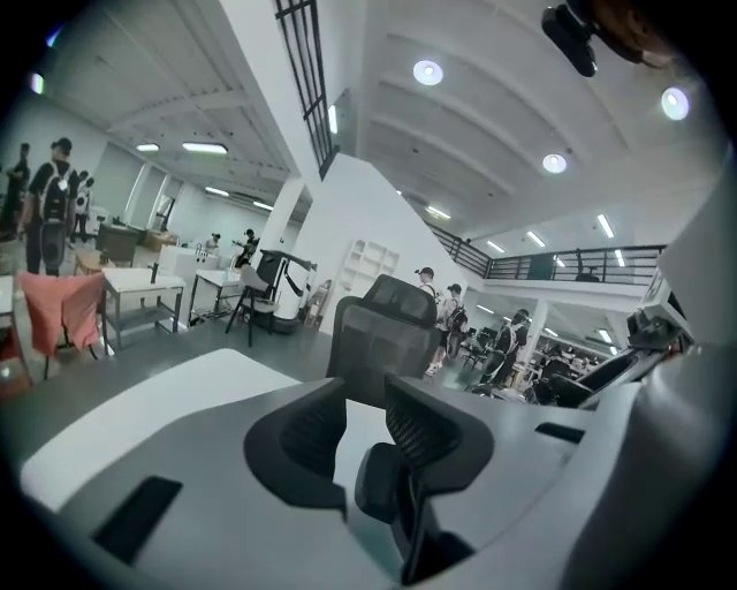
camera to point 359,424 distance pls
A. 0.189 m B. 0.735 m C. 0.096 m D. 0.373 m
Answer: D
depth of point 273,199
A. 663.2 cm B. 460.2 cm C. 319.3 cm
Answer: B
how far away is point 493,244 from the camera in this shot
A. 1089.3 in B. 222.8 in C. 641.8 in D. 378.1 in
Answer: B
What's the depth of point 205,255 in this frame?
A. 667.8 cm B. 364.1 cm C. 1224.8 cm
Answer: B
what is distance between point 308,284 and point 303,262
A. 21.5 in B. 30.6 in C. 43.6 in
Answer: B
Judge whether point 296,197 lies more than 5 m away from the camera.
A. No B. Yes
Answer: A
